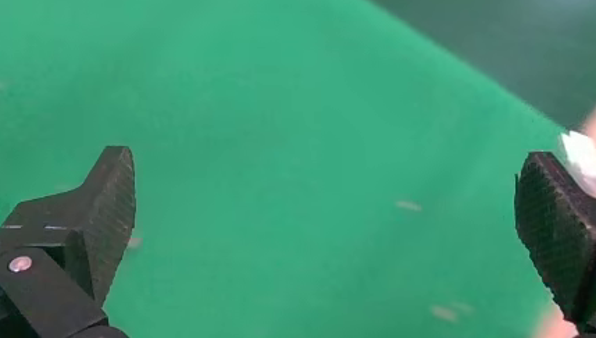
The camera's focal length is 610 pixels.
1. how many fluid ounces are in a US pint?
16 fluid ounces
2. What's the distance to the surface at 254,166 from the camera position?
471 millimeters
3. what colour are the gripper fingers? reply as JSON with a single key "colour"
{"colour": "black"}
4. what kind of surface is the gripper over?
It's over a smooth, mostly plain surface with a few small pale marks on it.
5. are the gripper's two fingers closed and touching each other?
No, the two fingers are wide open with a gap between them.
